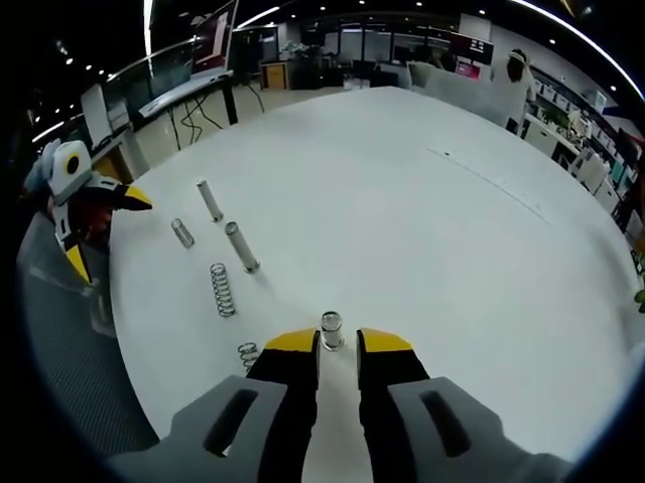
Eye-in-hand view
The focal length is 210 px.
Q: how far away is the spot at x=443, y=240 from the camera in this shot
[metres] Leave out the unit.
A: 0.216
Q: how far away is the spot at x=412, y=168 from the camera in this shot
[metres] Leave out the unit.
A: 0.312
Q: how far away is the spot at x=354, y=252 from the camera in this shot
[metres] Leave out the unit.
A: 0.209
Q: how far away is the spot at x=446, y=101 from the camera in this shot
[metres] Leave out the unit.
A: 0.813
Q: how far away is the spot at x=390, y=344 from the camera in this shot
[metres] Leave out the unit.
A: 0.086
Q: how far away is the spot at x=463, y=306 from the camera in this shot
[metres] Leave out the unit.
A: 0.164
